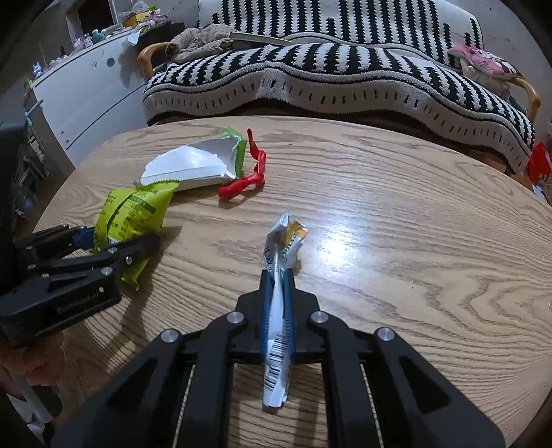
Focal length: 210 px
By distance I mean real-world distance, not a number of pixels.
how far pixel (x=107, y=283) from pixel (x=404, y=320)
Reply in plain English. ~17.2 centimetres
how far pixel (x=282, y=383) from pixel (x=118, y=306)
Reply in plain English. ~14.6 centimetres
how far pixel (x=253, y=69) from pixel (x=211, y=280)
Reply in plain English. ~62.8 centimetres
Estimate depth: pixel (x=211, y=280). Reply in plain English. Close to 14.2 centimetres.
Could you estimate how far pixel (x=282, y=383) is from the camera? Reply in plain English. Looks like 8.4 centimetres.
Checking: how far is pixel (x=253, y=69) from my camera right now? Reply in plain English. 50.6 centimetres from the camera.
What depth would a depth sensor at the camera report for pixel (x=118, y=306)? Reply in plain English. Somewhere near 13.2 centimetres.
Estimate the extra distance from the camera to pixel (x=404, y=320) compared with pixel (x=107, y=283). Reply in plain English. Something like 3.1 centimetres.
